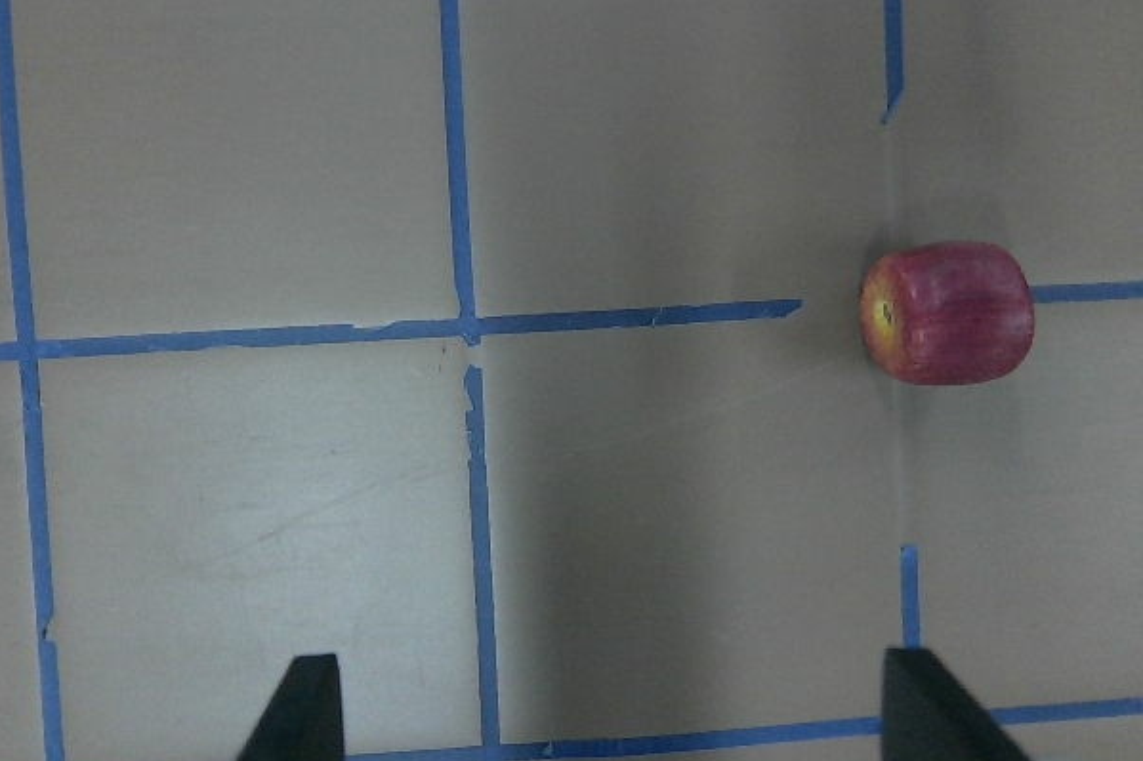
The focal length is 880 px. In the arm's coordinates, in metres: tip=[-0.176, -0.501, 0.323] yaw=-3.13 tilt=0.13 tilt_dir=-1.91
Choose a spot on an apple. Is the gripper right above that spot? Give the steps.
Apple: at (945, 309)
Where the gripper would land: (540, 461)
Error right in the picture: about 0.195 m
Error up in the picture: about 0.075 m
Picture right, in the arm's axes = (cos(yaw), sin(yaw)) = (cos(-3.13), sin(-3.13)) = (-1.000, -0.012)
Picture up, in the arm's axes = (-sin(yaw), cos(yaw)) = (0.012, -1.000)
Move = error right * picture right + error up * picture up = 0.195 * (-1.000, -0.012) + 0.075 * (0.012, -1.000) = (-0.194, -0.077) m
Target = tip + move = (-0.176, -0.501) + (-0.194, -0.077) = (-0.370, -0.578) m
Length of the move = sqrt((-0.194)^2 + (-0.077)^2) = 0.209 m
Lined up (within 0.02 m)? 0.209 >= 0.02, so no
